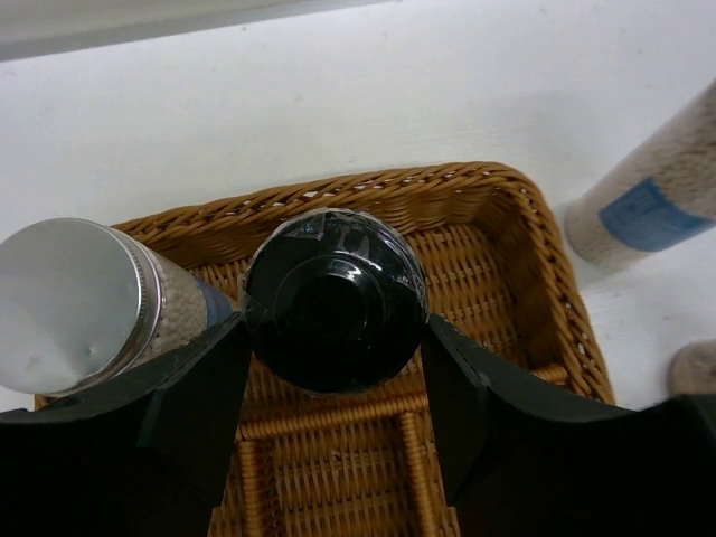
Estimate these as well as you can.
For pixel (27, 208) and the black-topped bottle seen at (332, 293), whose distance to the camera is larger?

Farther: pixel (27, 208)

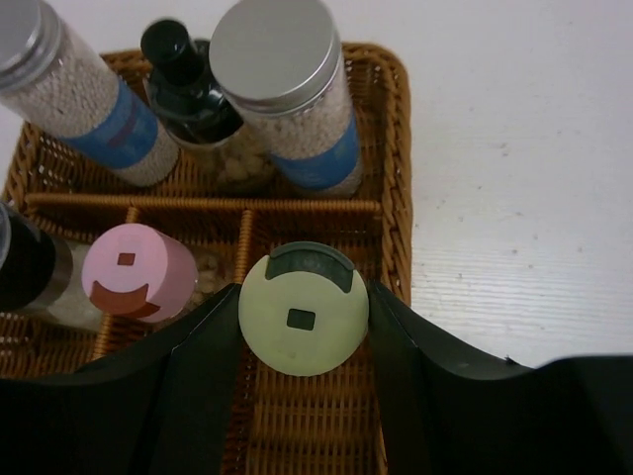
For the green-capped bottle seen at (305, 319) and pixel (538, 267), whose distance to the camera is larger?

Farther: pixel (538, 267)

